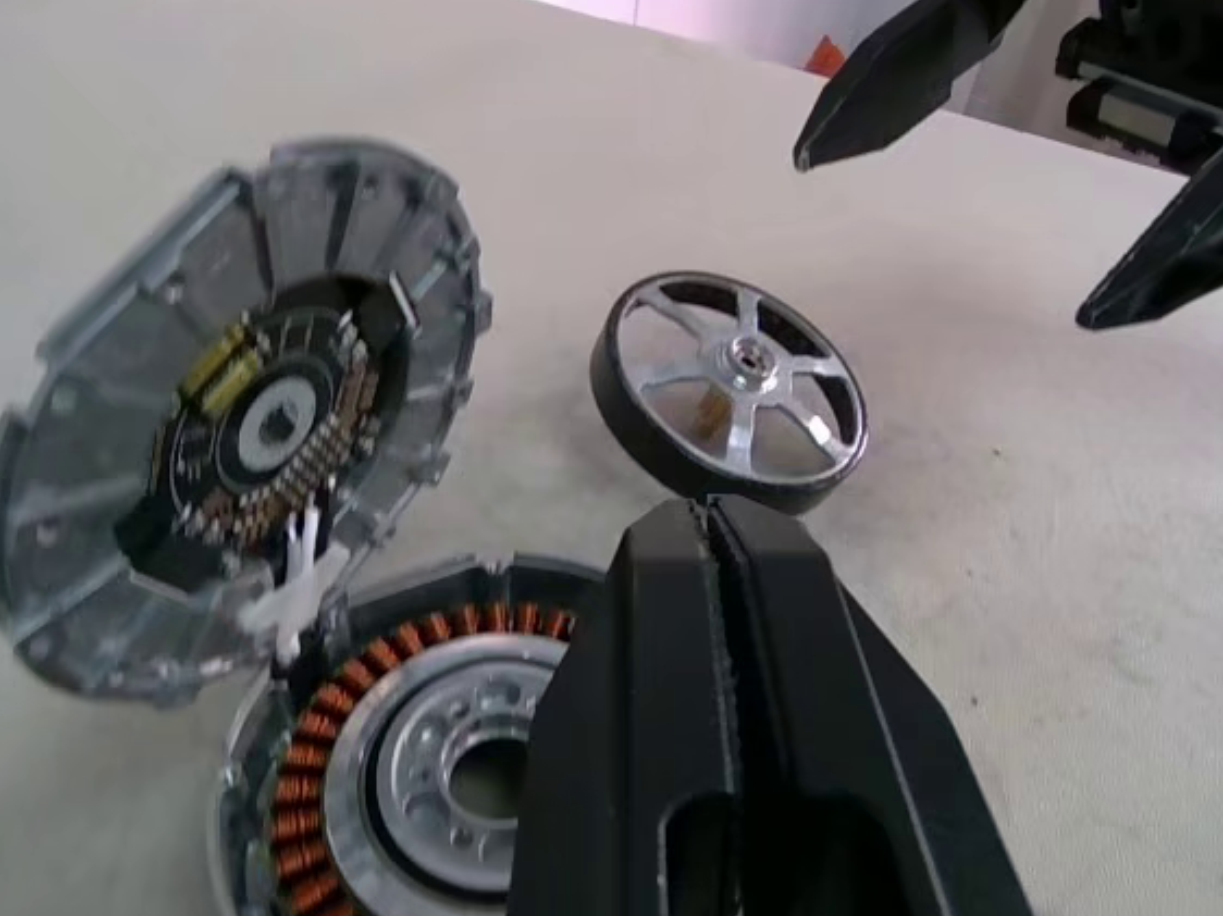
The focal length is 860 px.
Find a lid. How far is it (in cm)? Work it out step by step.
Position in the image: (268, 366)
Edge pixels: (10, 638), (456, 201)
Apparent size = √((456 - 10)² + (638 - 201)²) = 624 px
Actual size ≈ 8.2 cm
Distance from the camera = focal length · actual size / apparent size = 860 · 8.2 / 624 = 11.3 cm
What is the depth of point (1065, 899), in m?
0.172
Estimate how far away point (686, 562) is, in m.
0.074
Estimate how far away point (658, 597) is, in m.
0.070
